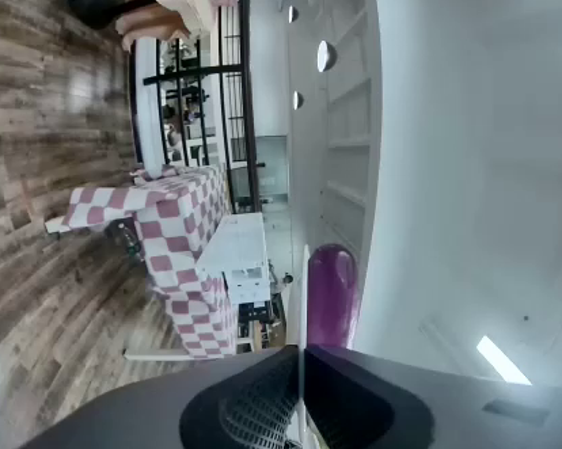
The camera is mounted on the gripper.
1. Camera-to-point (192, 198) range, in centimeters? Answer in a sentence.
Looking through the camera, point (192, 198) is about 79.5 centimetres away.
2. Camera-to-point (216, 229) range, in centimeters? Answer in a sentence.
Looking through the camera, point (216, 229) is about 114.5 centimetres away.
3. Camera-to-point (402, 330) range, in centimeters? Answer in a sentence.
Looking through the camera, point (402, 330) is about 287.0 centimetres away.
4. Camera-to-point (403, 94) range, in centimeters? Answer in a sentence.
Looking through the camera, point (403, 94) is about 165.6 centimetres away.
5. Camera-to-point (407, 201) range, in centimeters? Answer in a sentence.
Looking through the camera, point (407, 201) is about 205.8 centimetres away.
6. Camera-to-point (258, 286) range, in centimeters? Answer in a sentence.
Looking through the camera, point (258, 286) is about 118.6 centimetres away.
